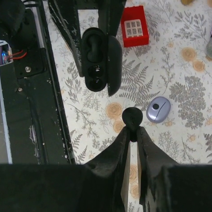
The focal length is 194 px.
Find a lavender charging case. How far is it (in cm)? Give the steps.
Location: (158, 109)
Opposite edges: (152, 122), (164, 97)
Span in pixels = √((164 - 152)² + (122 - 97)²) = 28 px
Physical span ≈ 6.2 cm
Distance = focal length × physical span / span in pixels = 194 × 6.2 / 28 = 43.0 cm
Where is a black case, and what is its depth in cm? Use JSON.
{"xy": [98, 65], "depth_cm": 19.6}
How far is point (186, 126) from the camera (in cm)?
44.8
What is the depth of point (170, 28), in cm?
51.4
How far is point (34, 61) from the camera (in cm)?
48.6
